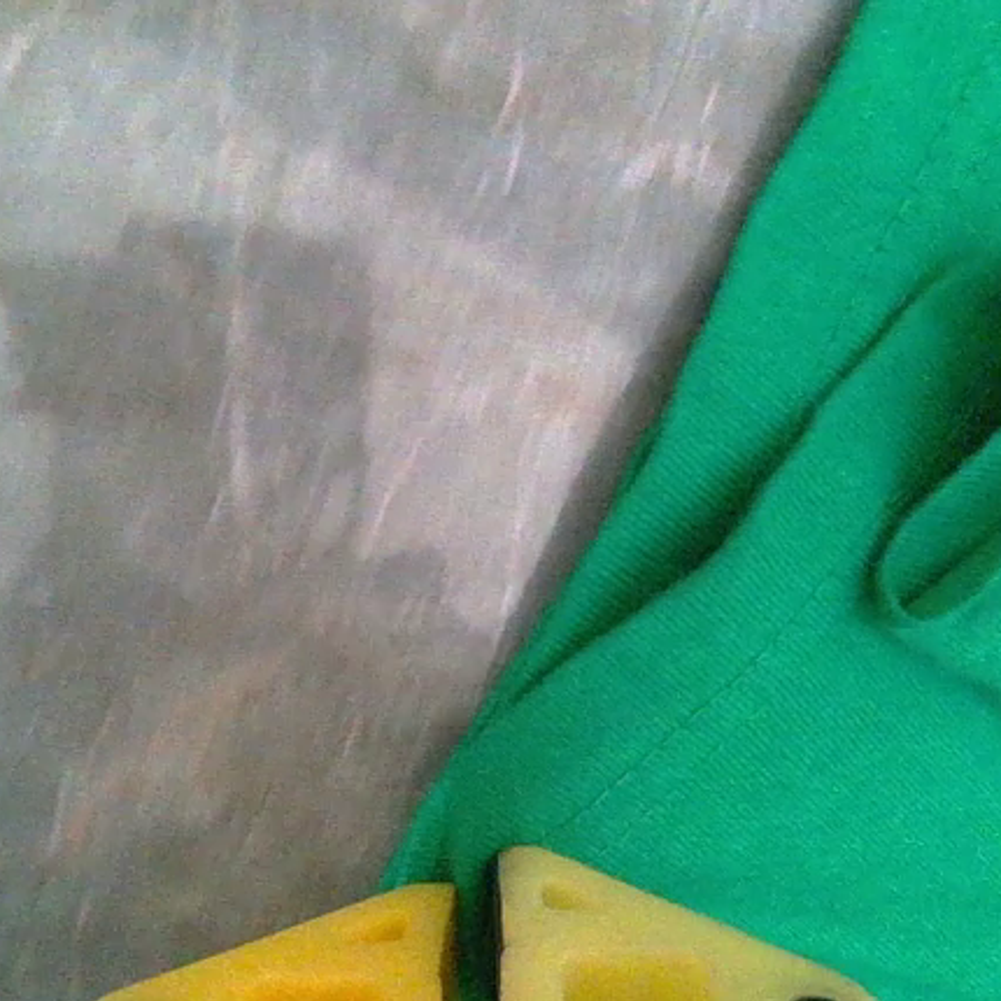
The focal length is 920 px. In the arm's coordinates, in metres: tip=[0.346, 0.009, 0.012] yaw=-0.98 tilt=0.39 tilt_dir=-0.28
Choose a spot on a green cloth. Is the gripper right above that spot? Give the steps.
Green cloth: pixel (864, 687)
Going straight down, the gripper lands at: (468, 899)
Error right in the picture ~ 0.043 m
Error up in the picture ~ 0.019 m
Picture right, in the arm's axes = (cos(yaw), sin(yaw)) = (cos(-0.98), sin(-0.98)) = (0.557, -0.830)
Picture up, in the arm's axes = (-sin(yaw), cos(yaw)) = (0.830, 0.557)
Move = error right * picture right + error up * picture up = 0.043 * (0.557, -0.830) + 0.019 * (0.830, 0.557) = (0.040, -0.025) m
New position = tip + move = (0.346, 0.009) + (0.040, -0.025) = (0.386, -0.016) m
Distance to move = sqrt(0.040**2 + (-0.025)**2) = 0.047 m
Lined up (within 0.02 m)? 0.047 >= 0.02, so no
